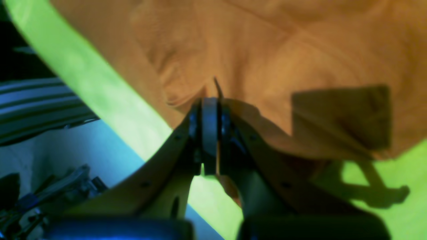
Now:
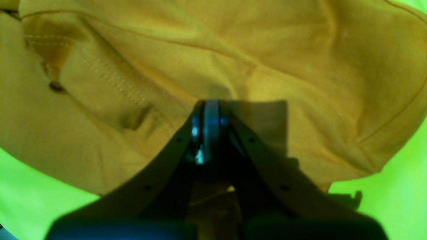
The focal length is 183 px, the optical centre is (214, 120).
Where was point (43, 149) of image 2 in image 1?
[142, 71]
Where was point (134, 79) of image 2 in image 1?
[205, 33]
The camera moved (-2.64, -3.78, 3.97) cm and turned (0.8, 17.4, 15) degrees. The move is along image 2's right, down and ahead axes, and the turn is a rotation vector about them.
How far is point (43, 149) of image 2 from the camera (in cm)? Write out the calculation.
In image 1: (142, 71)
Lens distortion: small
With the camera's turn undone = (142, 71) rotated by (-0.8, -17.4, -15) degrees = (54, 97)
Shift in y = 97 − 149 = -52 px
Pixels from centre = 97 − 120 = -23 px
Depth = (focal length × move down − pixels from centre × move ahead) / shift = (183 × (-3.78) − (-23) × 3.97) / (-52) = (-691.74 − (-91.31)) / (-52) = -600.43 / (-52) = 11.5 cm
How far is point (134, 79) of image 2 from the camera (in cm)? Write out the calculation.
In image 1: (205, 33)
Lens distortion: small
With the camera's turn undone = (205, 33) rotated by (-0.8, -17.4, -15) degrees = (123, 42)
Shift in y = 42 − 79 = -37 px
Pixels from centre = 42 − 120 = -78 px
Depth = (focal length × move down − pixels from centre × move ahead) / shift = (183 × (-3.78) − (-78) × 3.97) / (-37) = (-691.74 − (-309.66)) / (-37) = -382.08 / (-37) = 10.3 cm
